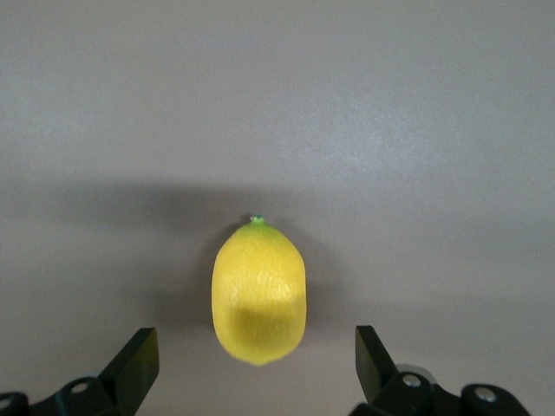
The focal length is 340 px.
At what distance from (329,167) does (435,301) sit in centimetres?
12.3

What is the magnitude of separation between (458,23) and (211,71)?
168 millimetres

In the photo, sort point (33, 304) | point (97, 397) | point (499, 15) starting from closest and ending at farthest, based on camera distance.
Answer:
point (97, 397), point (499, 15), point (33, 304)

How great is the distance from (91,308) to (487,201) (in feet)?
0.968

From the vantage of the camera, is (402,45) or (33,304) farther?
(33,304)

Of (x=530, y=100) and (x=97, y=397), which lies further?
(x=530, y=100)

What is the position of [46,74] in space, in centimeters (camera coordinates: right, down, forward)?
(-16.0, -9.2, 22.8)

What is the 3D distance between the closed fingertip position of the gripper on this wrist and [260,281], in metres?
0.029

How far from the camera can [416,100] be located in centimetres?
22.6

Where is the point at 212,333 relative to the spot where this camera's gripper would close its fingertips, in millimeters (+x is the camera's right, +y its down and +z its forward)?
(-38, 31, 82)

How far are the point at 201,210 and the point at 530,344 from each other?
0.258 metres

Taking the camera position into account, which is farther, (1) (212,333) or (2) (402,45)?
(1) (212,333)

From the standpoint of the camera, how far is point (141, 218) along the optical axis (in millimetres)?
237

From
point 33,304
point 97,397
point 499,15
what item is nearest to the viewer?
point 97,397

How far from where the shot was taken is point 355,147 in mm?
230

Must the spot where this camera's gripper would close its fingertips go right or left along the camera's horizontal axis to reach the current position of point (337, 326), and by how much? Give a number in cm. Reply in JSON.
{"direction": "right", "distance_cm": 5.3}

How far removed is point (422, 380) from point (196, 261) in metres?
0.173

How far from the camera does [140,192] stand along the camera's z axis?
235mm

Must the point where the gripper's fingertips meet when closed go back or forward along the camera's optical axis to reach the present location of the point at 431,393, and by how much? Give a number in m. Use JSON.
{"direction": "back", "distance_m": 0.065}

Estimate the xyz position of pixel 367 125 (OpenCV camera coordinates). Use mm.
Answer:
(60, -57, 228)

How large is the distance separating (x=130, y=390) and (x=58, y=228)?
167mm

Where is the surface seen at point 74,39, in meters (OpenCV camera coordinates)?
(-0.139, -0.115, 0.225)

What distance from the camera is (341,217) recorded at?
235 mm

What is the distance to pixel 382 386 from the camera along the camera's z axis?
11.2cm

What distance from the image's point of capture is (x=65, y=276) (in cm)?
24.3

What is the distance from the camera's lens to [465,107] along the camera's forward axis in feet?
0.742

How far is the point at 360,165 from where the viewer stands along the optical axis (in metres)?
0.231
